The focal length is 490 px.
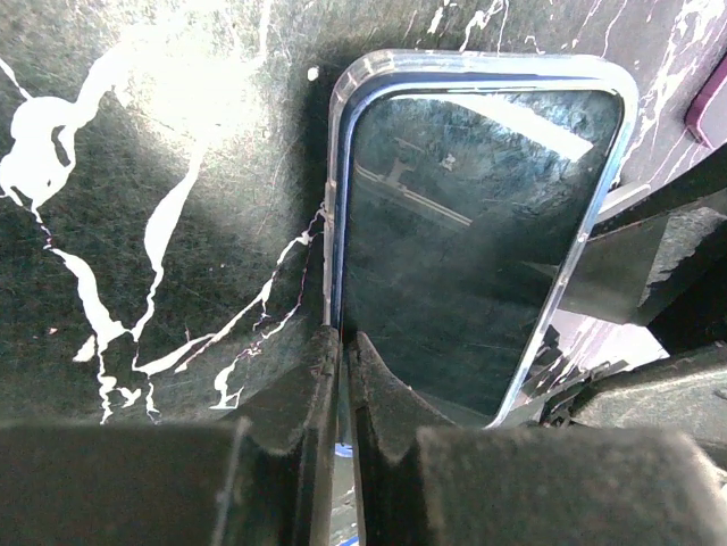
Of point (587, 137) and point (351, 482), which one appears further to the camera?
point (587, 137)

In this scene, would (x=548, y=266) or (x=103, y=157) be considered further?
(x=548, y=266)

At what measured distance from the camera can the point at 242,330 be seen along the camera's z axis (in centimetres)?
14.3

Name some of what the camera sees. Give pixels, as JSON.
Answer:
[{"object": "clear phone case", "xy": [478, 67]}]

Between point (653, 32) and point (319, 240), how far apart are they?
0.16 meters

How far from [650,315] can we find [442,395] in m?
0.09

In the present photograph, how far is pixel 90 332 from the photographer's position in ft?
0.36

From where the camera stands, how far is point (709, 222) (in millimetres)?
165

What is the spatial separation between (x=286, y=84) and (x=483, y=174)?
0.173ft

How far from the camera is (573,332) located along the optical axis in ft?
1.21

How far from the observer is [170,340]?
12.8 centimetres

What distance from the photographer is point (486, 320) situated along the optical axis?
0.16 m

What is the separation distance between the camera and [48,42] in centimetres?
7.7

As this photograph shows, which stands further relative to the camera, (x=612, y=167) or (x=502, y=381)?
(x=502, y=381)

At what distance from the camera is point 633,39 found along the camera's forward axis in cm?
19.1

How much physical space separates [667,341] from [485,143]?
5.19 inches

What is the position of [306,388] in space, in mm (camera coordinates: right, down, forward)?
(-11, 22, 93)

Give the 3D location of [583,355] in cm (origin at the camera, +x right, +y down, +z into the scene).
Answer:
(19.2, 7.2, 43.3)
